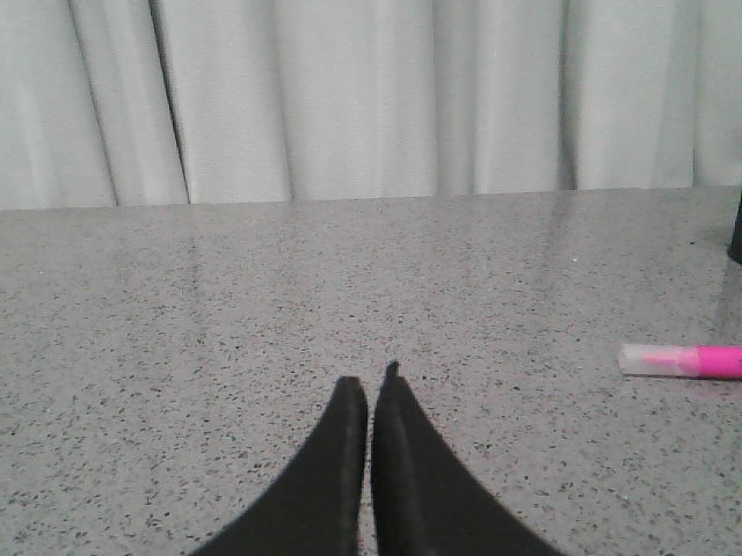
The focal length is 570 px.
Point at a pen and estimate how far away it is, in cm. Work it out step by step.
Pixel: (697, 361)
Opposite edges: (680, 346), (680, 375)
Apparent size = 375 − 346 = 29 px
Real size ≈ 1.4 cm
Depth = focal length × real size / apparent size = 570 × 1.4 / 29 = 27.5 cm
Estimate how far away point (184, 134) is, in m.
0.58
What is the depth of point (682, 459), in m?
0.24
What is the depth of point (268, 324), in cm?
35.2
